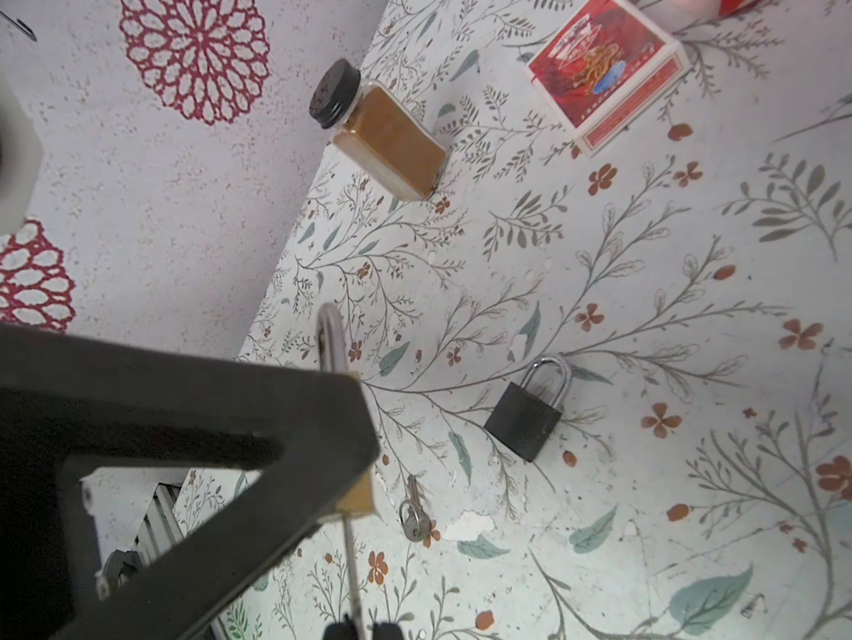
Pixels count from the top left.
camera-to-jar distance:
33.6cm
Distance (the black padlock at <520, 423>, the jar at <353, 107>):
23.6cm
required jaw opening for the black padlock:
3.2cm
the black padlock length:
5.2cm
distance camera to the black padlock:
24.3cm
